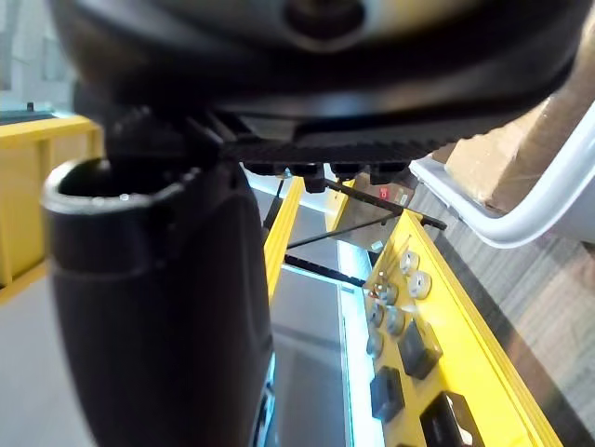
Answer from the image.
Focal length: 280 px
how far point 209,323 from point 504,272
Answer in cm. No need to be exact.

105

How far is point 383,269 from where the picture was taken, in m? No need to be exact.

1.15

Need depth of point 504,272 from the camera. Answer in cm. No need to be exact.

87

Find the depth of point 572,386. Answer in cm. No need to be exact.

60

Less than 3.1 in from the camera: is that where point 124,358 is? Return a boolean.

true

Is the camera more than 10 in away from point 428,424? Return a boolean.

true

